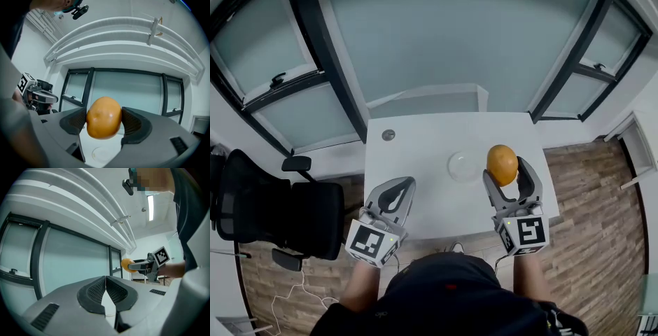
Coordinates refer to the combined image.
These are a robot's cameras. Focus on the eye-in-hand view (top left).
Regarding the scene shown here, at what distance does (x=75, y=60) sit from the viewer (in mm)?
1082

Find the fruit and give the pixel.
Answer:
[103, 118]

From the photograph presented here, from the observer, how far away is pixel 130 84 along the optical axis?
0.97 m

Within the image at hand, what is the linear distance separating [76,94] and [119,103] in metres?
1.09

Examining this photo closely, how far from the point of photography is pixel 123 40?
1.941ft

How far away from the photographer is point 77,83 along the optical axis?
4.209 feet

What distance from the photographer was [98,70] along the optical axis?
1.21m

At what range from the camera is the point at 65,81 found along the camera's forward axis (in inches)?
53.24

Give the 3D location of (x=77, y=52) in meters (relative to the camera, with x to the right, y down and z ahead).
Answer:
(-0.673, -0.748, 1.018)

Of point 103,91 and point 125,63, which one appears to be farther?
point 103,91

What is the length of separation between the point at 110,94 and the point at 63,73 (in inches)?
60.53

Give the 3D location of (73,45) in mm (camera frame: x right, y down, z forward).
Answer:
(-656, -766, 770)

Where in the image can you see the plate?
(99, 153)

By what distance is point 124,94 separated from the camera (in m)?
0.95

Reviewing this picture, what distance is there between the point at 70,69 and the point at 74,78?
400 millimetres

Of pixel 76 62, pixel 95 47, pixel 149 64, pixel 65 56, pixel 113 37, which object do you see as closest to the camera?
pixel 113 37

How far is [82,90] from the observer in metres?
1.18

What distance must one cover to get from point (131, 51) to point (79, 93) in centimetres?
148.1

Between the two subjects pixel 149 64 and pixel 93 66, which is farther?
pixel 93 66
